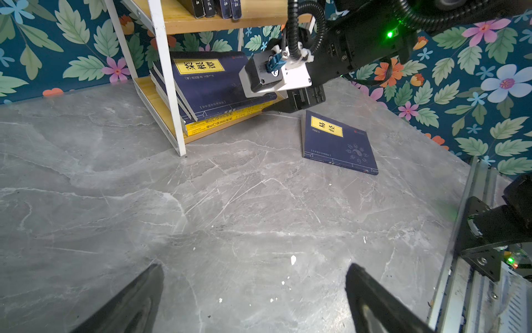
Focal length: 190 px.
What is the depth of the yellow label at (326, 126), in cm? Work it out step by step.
Real span ≈ 9.1 cm
Edge pixels: (311, 121), (342, 133)
Span in the image = sqrt((342 - 311)^2 + (133 - 121)^2) = 33 px
Distance from the camera = focal length * real span / span in the image = 190 * 9.1 / 33 = 52.4 cm
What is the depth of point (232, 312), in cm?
24.1
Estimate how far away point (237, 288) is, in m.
0.26
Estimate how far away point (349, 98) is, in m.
0.64
